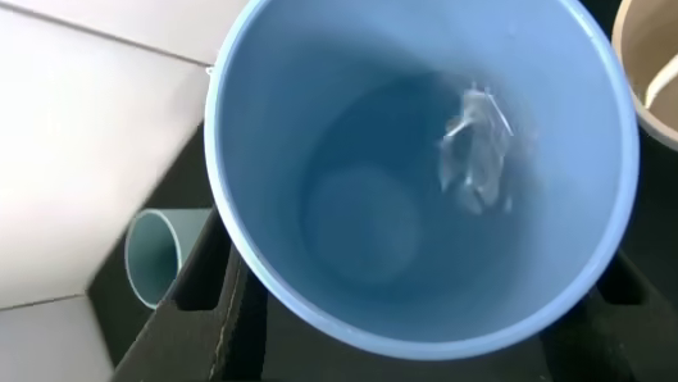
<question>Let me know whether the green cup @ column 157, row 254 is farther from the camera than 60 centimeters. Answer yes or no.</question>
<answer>no</answer>
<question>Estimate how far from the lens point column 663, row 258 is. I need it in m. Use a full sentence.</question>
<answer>From the viewpoint of this photo, point column 663, row 258 is 0.197 meters away.</answer>
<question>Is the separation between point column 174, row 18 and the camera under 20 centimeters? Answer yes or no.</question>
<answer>no</answer>
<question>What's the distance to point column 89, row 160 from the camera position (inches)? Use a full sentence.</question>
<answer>From the viewpoint of this photo, point column 89, row 160 is 17.0 inches away.</answer>
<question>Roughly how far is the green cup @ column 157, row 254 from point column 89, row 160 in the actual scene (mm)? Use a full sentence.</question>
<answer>The 3D distance between the green cup @ column 157, row 254 and point column 89, row 160 comes to 174 millimeters.</answer>
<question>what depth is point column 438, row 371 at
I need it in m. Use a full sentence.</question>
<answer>The range from the camera to point column 438, row 371 is 0.269 meters.</answer>
